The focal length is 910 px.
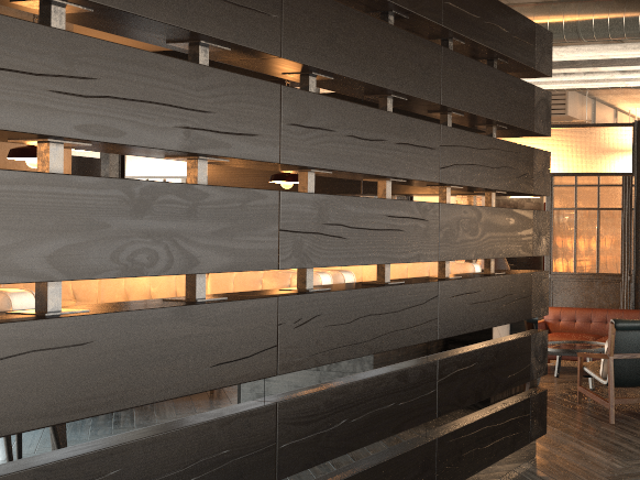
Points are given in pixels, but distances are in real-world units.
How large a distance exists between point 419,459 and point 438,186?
1393mm

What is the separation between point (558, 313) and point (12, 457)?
7.70 metres

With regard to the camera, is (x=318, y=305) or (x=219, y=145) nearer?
(x=219, y=145)

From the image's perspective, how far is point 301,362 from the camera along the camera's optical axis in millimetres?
3697

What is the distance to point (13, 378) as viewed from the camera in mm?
2728

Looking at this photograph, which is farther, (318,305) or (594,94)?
(594,94)

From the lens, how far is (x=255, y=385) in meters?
3.57

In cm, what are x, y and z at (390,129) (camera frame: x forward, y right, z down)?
(419, 31, -49)

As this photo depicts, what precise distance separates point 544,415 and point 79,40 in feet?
12.9

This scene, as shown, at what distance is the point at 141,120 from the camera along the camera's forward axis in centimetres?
305

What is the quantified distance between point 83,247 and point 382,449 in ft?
6.22

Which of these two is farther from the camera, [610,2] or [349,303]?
[610,2]

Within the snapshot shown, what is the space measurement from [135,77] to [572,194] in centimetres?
920

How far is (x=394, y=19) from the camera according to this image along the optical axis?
4487 mm

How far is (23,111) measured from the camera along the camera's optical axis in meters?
2.74

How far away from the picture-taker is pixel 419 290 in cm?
442

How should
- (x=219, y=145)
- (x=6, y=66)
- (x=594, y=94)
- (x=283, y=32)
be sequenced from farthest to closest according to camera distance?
(x=594, y=94) > (x=283, y=32) > (x=219, y=145) > (x=6, y=66)

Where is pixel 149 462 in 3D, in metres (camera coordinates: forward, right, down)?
(3.10, -0.48, 0.67)

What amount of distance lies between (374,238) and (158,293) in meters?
1.20

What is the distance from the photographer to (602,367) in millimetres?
6941

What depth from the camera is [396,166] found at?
13.9ft

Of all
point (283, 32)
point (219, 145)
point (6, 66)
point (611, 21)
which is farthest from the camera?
point (611, 21)

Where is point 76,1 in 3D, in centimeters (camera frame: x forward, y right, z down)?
(291, -64, -66)
